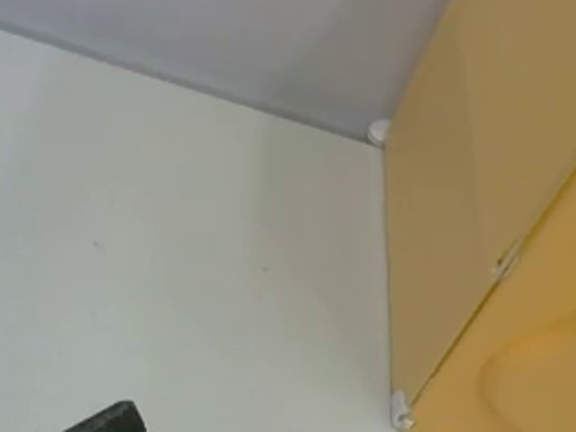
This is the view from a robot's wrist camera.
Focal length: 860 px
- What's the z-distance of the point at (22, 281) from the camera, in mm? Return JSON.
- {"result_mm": 622}
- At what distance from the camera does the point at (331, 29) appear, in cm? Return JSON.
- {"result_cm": 79.6}
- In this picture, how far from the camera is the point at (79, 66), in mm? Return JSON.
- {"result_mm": 812}
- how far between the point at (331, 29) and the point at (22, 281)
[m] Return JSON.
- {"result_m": 0.355}
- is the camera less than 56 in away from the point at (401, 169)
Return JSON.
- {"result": true}
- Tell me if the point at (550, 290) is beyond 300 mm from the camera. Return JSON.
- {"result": true}
